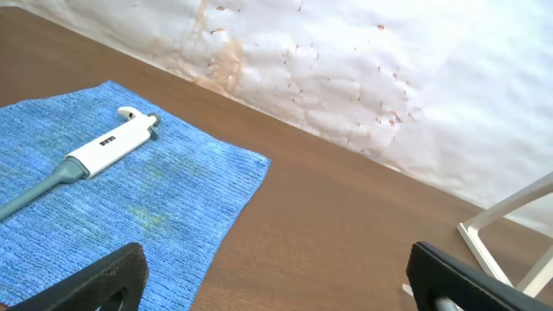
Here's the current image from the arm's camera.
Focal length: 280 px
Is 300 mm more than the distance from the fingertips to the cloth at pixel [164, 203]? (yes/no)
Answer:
Yes
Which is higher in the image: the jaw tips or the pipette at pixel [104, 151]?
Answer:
The pipette at pixel [104, 151] is higher in the image.
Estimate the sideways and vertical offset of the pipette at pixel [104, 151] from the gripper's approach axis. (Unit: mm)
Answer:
It's 197 mm to the left and 59 mm down.
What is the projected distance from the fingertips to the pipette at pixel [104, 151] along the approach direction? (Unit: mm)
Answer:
Approx. 196 mm.
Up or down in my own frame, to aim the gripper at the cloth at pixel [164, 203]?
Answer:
For pointing at the cloth at pixel [164, 203], the required vertical shift in the gripper's own frame is down.
